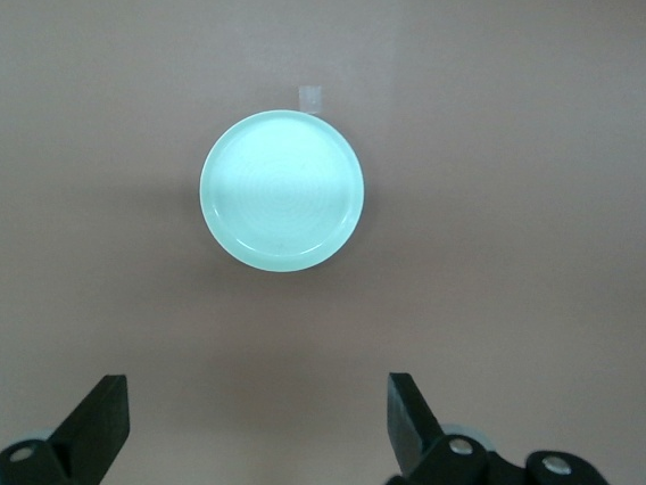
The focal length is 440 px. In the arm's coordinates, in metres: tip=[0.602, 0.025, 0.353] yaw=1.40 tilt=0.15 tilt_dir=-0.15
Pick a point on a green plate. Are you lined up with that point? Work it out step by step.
Green plate: pixel (282, 191)
Where the gripper would land: (275, 196)
Offset right in the picture ≈ 0.008 m
Offset up in the picture ≈ 0.005 m
Picture right, in the arm's axes = (cos(yaw), sin(yaw)) = (cos(1.40), sin(1.40)) = (0.170, 0.985)
Picture up, in the arm's axes = (-sin(yaw), cos(yaw)) = (-0.985, 0.170)
Move = offset right × picture right + offset up × picture up = 0.008 × (0.170, 0.985) + 0.005 × (-0.985, 0.170) = (-0.004, 0.009) m
Target = tip + move = (0.602, 0.025) + (-0.004, 0.009) = (0.598, 0.034) m
Length of the move = √((-0.004)² + 0.009²) = 0.010 m
Lined up (within 0.02 m)? 0.010 < 0.02, so yes
